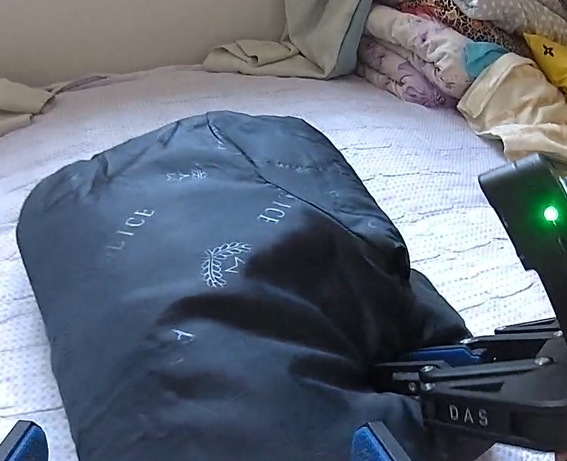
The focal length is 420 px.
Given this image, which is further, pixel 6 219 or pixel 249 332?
pixel 6 219

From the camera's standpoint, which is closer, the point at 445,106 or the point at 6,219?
the point at 6,219

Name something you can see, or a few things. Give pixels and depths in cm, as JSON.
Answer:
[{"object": "dark padded jacket", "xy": [209, 327], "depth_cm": 16.7}]

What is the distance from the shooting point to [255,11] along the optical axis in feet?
3.06

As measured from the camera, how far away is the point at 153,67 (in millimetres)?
923

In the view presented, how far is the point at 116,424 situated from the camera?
14.9 centimetres

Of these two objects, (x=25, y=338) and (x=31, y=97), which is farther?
(x=31, y=97)

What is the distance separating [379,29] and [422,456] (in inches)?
33.17

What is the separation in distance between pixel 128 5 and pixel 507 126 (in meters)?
0.81

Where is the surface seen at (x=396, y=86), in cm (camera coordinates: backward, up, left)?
(-82.1, 30.9, -24.6)

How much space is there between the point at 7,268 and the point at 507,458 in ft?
1.60

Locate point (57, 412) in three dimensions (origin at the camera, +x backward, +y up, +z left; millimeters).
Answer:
(-238, -125, 157)

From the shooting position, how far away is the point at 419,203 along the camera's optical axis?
48.1cm

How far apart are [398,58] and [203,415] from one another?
84.4 centimetres

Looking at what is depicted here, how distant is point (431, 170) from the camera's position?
0.55 meters

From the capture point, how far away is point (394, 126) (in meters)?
0.67

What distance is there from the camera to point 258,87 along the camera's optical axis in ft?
2.65

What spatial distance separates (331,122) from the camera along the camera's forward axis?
0.67m
